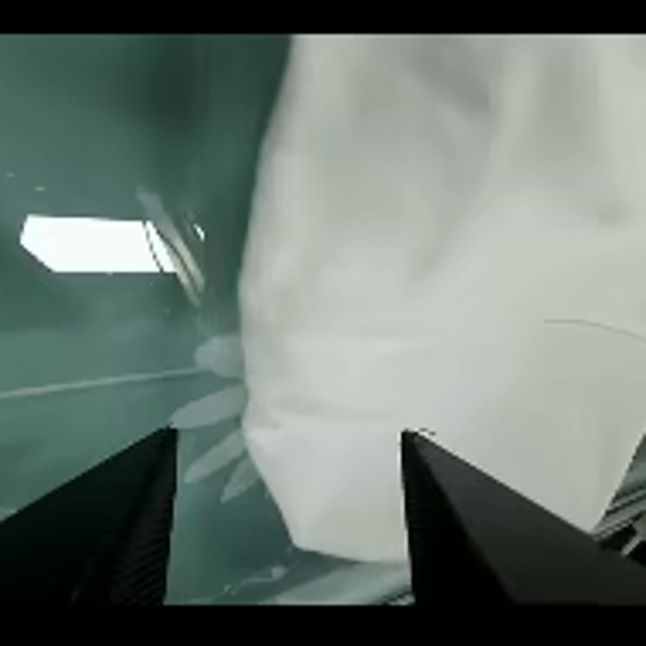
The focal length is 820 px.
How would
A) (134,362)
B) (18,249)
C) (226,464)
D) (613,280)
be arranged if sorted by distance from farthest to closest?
(613,280)
(226,464)
(134,362)
(18,249)

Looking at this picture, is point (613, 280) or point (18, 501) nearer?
point (18, 501)

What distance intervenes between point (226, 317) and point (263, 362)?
0.089ft

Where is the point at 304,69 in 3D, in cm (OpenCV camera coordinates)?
(-0.4, -5.4, 17.3)

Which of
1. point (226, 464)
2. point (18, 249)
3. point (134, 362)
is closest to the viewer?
point (18, 249)

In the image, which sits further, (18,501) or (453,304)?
(453,304)

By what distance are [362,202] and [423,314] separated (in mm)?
69

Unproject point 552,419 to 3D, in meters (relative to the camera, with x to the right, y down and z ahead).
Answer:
(0.117, 0.050, 0.420)

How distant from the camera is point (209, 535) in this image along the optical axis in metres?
0.287

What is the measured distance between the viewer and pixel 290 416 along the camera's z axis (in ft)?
0.870

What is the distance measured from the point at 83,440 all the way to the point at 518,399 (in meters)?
0.222

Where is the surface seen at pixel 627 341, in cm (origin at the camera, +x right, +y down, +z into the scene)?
(15.1, 0.9, 40.9)

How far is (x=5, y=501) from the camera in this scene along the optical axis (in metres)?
0.209

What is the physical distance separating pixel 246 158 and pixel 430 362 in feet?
0.457

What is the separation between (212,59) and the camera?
0.158m

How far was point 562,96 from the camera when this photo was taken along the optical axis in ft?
0.776

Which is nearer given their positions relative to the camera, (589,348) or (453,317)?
(453,317)

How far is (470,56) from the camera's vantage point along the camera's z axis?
0.202 metres

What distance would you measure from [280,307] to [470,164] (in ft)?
0.222

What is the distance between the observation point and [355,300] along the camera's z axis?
0.242 metres

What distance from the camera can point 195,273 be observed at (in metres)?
0.194

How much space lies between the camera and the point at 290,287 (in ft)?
0.714

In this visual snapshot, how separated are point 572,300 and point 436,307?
90mm
